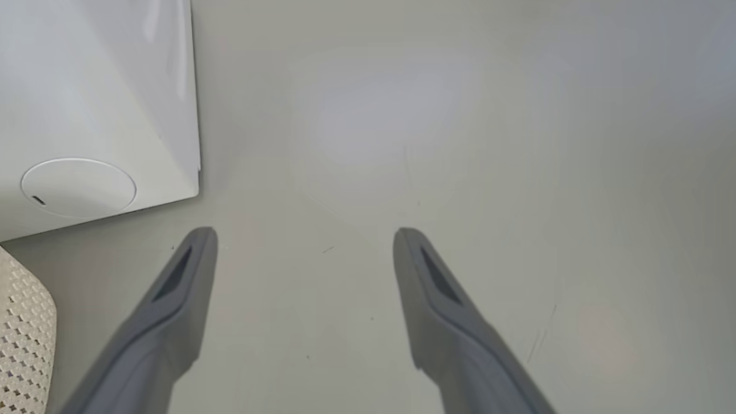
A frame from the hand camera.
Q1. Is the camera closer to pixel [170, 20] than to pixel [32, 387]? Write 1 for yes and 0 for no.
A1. 0

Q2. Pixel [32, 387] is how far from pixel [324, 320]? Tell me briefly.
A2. The actual distance between pixel [324, 320] and pixel [32, 387] is close to 10.1 in.

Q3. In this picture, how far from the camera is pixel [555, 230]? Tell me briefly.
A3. From the viewpoint of this photo, pixel [555, 230] is 17.8 in away.

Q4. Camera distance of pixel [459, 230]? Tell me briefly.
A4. The camera sees pixel [459, 230] at a depth of 17.9 in.

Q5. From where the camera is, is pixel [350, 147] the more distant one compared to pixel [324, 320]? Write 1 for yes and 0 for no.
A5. 1

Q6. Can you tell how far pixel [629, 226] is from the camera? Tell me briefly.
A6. The range from the camera to pixel [629, 226] is 17.8 in.

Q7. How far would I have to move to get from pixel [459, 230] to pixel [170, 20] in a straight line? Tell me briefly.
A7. The vector from pixel [459, 230] to pixel [170, 20] has a length of 15.3 in.

